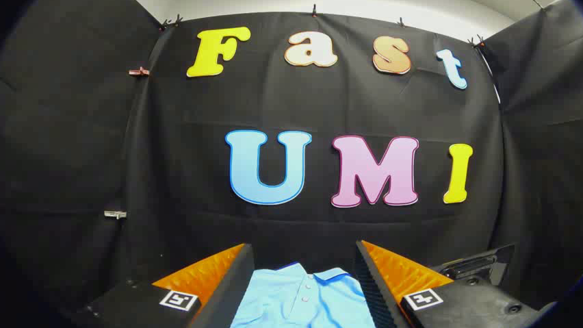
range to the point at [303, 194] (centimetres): 81.4
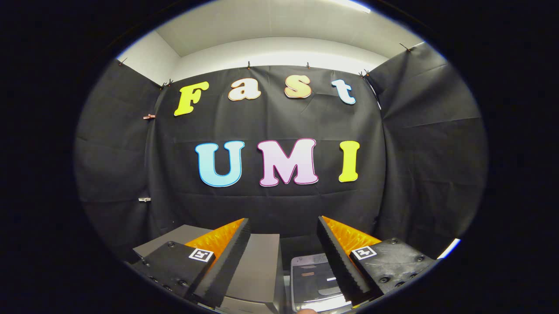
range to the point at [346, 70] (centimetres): 96.7
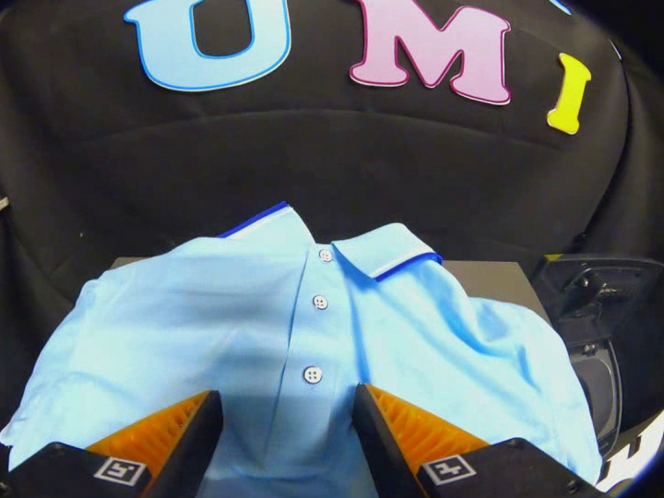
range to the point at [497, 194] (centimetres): 69.7
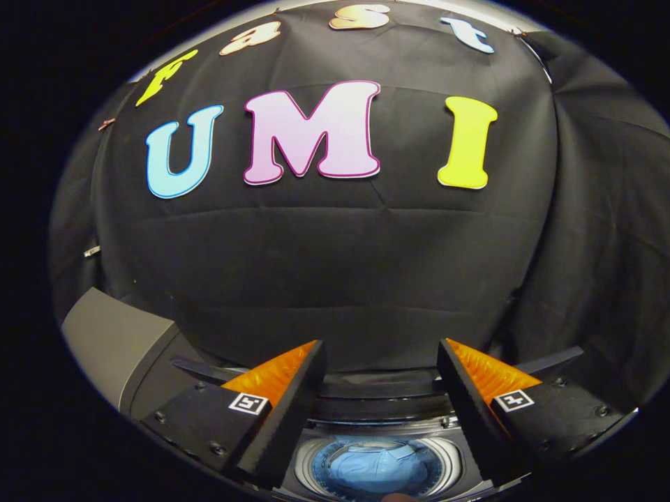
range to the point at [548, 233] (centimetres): 45.9
